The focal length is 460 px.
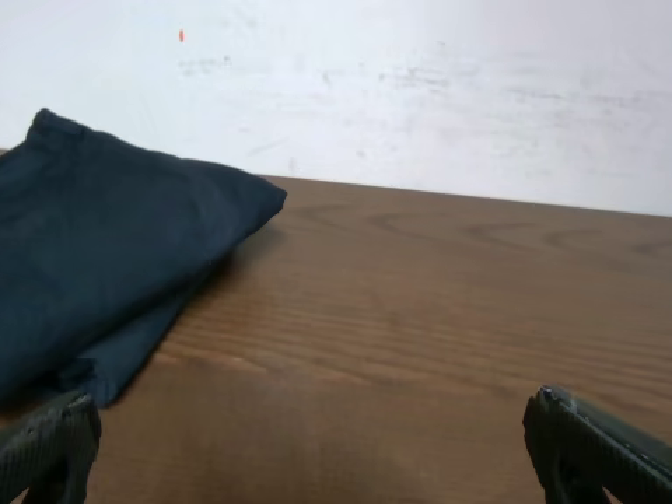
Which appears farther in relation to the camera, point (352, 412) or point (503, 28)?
point (503, 28)

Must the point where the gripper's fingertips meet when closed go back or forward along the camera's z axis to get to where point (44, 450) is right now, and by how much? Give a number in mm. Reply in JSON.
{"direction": "back", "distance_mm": 22}

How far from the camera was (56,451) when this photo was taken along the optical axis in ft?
0.252

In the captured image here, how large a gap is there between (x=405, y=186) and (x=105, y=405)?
45.5 centimetres

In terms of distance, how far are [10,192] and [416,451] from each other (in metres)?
0.417

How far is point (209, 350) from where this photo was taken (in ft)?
1.077

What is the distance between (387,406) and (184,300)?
169 mm

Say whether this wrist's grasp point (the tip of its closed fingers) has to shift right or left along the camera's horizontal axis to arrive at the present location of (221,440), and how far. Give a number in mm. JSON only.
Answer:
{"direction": "left", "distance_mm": 63}

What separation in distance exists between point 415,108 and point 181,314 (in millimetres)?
377

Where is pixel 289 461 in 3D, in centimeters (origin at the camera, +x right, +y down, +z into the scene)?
(-2.8, 12.2, 26.3)

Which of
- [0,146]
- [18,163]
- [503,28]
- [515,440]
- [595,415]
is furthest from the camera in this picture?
[0,146]

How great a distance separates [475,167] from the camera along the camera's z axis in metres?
0.602

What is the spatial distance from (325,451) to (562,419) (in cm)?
21.1

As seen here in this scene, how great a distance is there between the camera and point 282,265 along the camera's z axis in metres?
0.434

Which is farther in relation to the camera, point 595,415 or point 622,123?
point 622,123

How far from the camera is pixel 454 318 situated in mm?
394

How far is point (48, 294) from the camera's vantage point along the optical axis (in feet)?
0.809

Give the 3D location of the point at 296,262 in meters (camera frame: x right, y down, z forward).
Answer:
(-0.039, 0.010, 0.442)

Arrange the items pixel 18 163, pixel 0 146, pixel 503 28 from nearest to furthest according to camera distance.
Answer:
pixel 18 163
pixel 503 28
pixel 0 146

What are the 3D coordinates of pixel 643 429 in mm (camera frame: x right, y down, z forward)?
(208, 120, 315)

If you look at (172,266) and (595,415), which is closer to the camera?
(595,415)

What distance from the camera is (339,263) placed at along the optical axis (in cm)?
44.7

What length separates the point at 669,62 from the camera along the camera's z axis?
21.10 inches

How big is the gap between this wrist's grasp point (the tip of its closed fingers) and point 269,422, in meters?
0.205

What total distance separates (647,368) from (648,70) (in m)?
0.367

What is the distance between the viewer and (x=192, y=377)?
1.004 ft

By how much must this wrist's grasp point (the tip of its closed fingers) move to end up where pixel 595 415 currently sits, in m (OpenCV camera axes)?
(0.051, -0.006, -0.015)
